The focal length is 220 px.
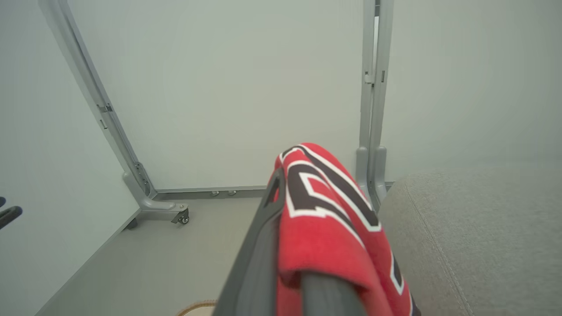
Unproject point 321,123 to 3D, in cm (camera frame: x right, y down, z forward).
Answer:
(14.7, -12.3, 78.1)

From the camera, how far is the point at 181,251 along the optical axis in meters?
0.779

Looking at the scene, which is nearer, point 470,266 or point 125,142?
point 470,266

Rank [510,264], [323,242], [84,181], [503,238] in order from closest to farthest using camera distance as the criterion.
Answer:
[323,242] < [510,264] < [503,238] < [84,181]

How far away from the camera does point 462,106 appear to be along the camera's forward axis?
26.94 inches

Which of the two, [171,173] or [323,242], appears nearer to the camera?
[323,242]

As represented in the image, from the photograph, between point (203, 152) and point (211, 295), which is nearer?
point (211, 295)

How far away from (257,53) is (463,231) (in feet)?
2.242

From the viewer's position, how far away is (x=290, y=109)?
0.768 meters

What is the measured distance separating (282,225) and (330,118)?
73.5 centimetres

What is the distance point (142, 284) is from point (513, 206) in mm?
946

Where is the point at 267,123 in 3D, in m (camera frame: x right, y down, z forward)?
(-0.049, -0.128, 0.802)

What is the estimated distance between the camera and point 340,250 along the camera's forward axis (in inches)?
2.42

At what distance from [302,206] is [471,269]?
323 mm

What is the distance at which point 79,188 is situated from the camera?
0.673 metres

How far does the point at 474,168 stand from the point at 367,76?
0.408m

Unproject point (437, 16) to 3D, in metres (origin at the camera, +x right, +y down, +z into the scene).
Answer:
(0.441, -0.397, 0.582)

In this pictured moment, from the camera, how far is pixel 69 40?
66.6 cm

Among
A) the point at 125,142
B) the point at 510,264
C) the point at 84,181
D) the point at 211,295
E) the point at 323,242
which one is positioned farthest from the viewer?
the point at 125,142

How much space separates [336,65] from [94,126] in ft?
2.786

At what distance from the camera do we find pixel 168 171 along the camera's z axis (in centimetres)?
96.2

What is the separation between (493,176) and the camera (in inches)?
14.84

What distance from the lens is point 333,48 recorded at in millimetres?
662
